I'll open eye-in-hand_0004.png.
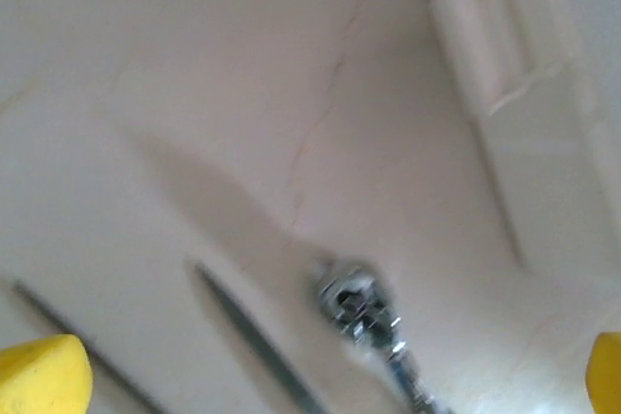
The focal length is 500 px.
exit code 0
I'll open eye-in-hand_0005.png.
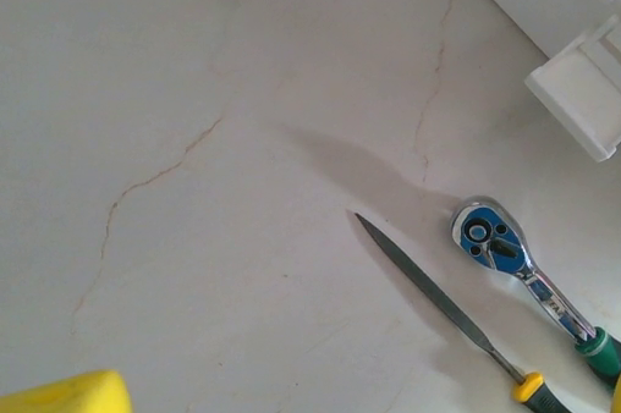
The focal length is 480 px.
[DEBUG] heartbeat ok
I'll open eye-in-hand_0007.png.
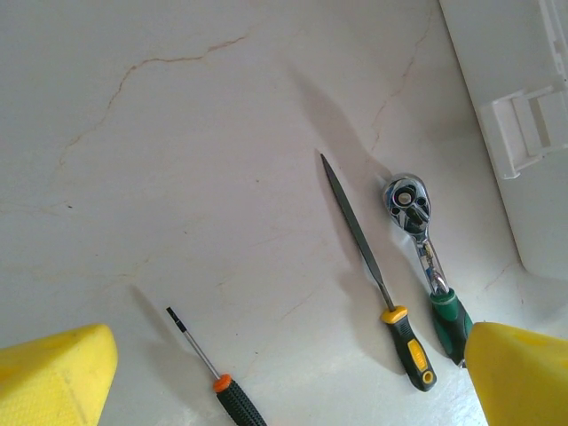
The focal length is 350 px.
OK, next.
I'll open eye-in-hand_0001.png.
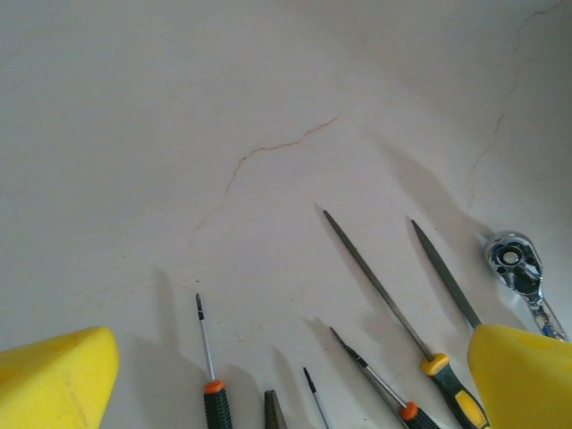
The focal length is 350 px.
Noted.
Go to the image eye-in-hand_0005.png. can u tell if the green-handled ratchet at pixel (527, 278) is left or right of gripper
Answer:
right
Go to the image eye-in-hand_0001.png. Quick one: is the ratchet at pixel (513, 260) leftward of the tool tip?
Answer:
no
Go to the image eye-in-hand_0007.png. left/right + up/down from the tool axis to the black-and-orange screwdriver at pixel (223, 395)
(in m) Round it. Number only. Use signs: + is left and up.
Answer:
(0.04, -0.10)
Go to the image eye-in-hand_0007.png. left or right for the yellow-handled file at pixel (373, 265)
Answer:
right
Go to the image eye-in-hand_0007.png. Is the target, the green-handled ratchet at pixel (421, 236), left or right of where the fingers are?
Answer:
right
